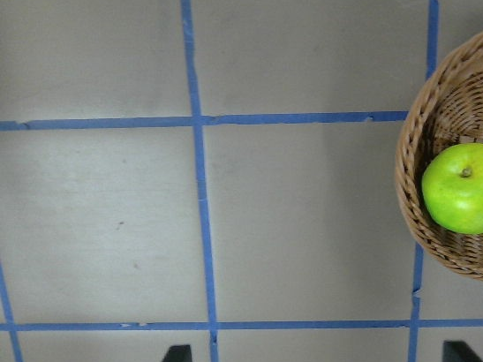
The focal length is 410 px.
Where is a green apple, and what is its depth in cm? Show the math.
Position in the image: (470, 182)
Edge pixels: (469, 143), (469, 233)
Apparent span = 233 - 143 = 90 px
Physical span ≈ 8.1 cm
Depth = focal length * physical span / apparent span = 410 * 8.1 / 90 = 36.9 cm
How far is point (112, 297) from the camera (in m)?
0.479
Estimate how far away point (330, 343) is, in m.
0.491
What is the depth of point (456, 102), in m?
0.401
